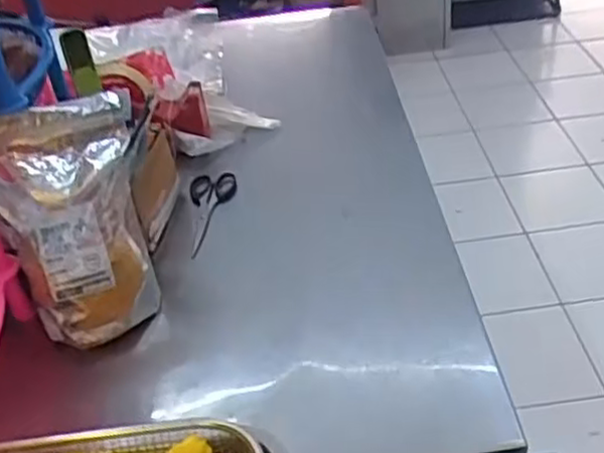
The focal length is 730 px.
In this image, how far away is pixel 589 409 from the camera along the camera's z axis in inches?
63.41

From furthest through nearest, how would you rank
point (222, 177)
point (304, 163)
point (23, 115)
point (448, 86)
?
point (448, 86) > point (304, 163) > point (222, 177) > point (23, 115)

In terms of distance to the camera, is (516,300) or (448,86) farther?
(448,86)

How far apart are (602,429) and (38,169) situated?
1320 millimetres

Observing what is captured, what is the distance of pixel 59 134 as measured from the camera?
72.2 cm

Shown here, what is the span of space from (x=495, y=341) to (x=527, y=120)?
3.209ft

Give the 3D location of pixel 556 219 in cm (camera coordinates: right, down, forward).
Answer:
(72.6, -1.9, 206.8)

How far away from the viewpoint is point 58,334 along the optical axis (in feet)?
2.412

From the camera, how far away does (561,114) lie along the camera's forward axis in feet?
8.307

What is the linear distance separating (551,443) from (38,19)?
1.284 m

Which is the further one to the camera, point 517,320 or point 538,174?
point 538,174

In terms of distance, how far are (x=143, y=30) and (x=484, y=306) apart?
3.526 ft

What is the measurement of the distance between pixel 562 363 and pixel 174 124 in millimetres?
1225

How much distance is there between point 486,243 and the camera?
79.77 inches

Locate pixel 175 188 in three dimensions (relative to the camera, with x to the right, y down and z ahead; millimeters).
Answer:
(-157, -47, 922)

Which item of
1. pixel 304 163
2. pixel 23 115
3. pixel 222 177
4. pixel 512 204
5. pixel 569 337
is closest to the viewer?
pixel 23 115

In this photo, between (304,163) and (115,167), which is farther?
(304,163)

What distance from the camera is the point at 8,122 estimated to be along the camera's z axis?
0.717m

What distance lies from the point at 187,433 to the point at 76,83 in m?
0.491

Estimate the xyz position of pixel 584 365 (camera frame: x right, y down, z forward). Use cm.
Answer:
(69.0, 34.1, 176.5)

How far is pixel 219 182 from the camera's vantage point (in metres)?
0.940

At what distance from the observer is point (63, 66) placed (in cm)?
88.0

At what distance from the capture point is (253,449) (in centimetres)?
53.2
